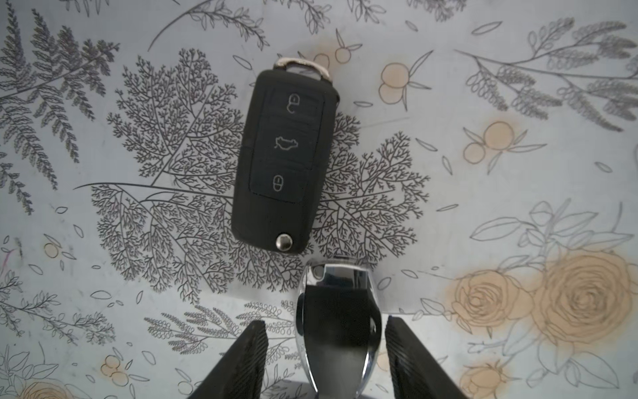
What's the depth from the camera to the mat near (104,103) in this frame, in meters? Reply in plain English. In this image, the depth of the mat near (104,103) is roughly 0.100 m.
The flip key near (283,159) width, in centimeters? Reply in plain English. The span of the flip key near (283,159) from edge to edge is 3.2 cm.
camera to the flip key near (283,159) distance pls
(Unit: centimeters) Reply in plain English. The range from the camera to the flip key near (283,159) is 8.1 cm.
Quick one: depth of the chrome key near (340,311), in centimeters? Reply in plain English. The z-distance from the camera to the chrome key near (340,311) is 8.4 cm.
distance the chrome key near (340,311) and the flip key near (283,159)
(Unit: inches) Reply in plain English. The chrome key near (340,311) and the flip key near (283,159) are 2.2 in apart.
